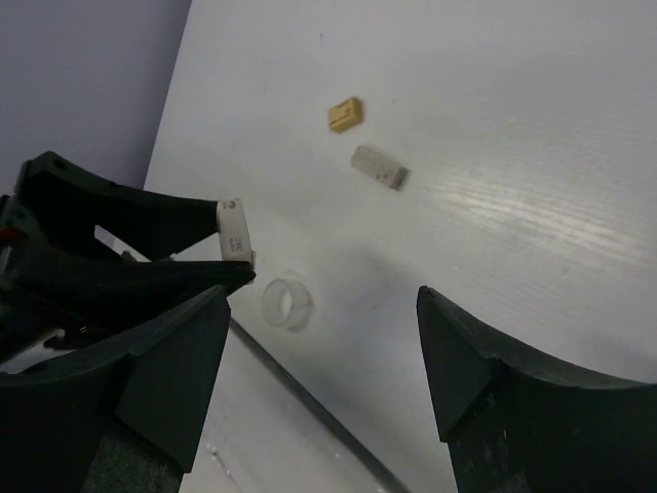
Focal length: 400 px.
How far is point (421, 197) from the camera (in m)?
0.32
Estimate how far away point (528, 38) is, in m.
0.27
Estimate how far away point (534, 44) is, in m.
0.27
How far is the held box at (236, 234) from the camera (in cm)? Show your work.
Real size ≈ 1.9 cm
Opposite edges: (219, 238), (248, 232)
Size in pixels = √((248 - 219)² + (238 - 232)²) = 30 px
Distance = focal length × real size / size in pixels = 400 × 1.9 / 30 = 25.3 cm
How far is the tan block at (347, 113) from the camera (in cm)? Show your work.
Real size ≈ 3.6 cm
Opposite edges: (327, 124), (361, 107)
Size in pixels = √((361 - 327)² + (124 - 107)²) = 38 px
Distance = focal length × real size / size in pixels = 400 × 3.6 / 38 = 37.9 cm
